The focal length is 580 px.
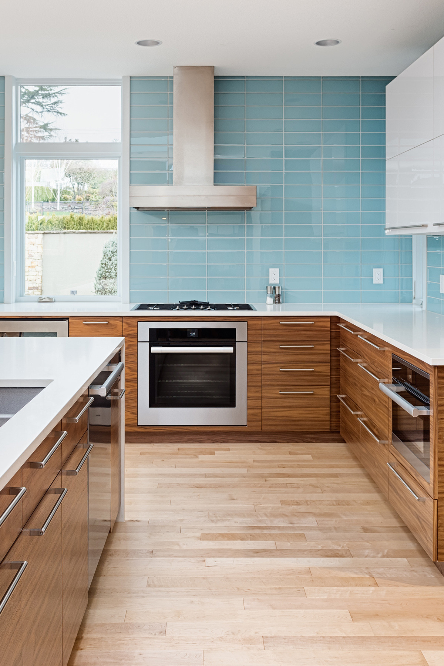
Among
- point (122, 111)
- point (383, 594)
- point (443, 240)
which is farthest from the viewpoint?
point (122, 111)

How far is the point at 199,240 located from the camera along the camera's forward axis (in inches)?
176

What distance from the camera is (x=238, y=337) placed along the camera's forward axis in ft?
12.8

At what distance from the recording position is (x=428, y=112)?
3.12 metres

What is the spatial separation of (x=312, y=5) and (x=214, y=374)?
225cm

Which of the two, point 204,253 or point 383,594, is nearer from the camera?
point 383,594

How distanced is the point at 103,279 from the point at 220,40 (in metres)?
1.94

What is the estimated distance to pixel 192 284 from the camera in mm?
4488

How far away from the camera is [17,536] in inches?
44.7

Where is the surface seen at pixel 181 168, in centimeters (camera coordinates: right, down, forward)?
(-28, -117, 414)

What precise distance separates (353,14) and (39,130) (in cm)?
249

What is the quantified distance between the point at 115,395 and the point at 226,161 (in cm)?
256

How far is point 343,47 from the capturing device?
3779 mm

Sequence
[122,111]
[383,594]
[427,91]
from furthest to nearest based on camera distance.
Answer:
[122,111]
[427,91]
[383,594]

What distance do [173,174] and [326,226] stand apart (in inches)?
48.2

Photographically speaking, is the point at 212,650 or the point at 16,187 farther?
the point at 16,187

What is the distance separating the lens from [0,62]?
410 centimetres

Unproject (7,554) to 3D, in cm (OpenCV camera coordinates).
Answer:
(-39, 41, 107)

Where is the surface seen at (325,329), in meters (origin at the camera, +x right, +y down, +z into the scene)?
(0.69, -0.02, 3.90)

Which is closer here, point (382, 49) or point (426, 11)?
point (426, 11)

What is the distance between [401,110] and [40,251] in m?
2.83

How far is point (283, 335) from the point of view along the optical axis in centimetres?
390

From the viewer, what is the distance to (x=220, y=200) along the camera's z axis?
403 centimetres
